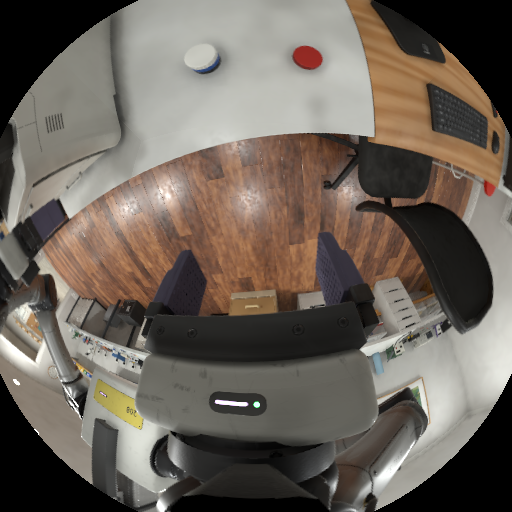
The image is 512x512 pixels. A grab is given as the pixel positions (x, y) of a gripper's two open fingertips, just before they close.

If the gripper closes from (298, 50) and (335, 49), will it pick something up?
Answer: No

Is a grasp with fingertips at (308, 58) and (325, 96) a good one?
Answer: No

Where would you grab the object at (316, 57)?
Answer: [[288, 49], [324, 69]]

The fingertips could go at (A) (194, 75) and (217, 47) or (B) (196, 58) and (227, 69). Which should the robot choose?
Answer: A

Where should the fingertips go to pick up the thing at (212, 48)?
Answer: [[187, 72], [223, 50]]

